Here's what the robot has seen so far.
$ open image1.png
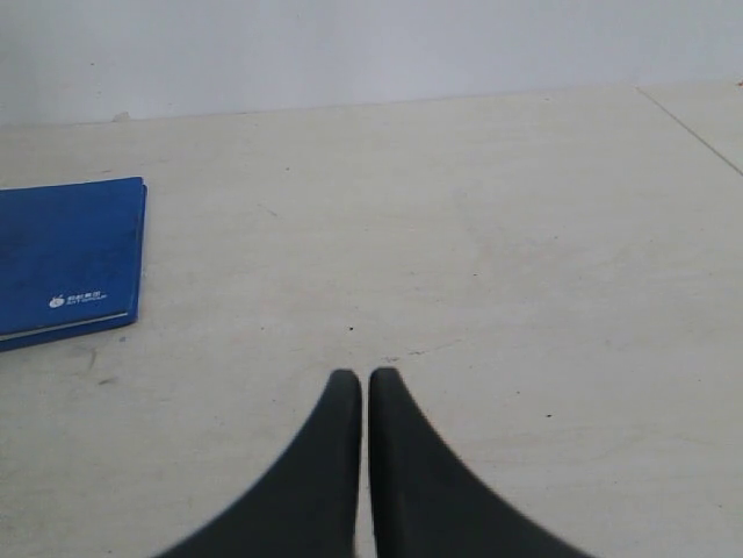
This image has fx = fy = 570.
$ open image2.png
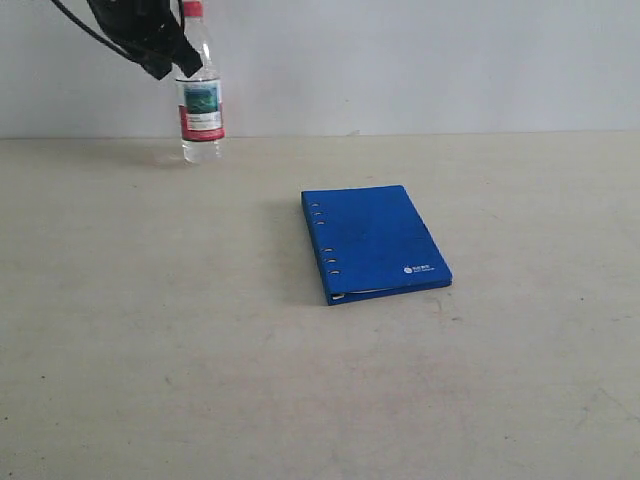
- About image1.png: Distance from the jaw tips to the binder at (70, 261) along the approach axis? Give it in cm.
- 28.7 cm
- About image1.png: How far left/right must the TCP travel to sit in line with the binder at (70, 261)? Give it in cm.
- 21.1 cm left
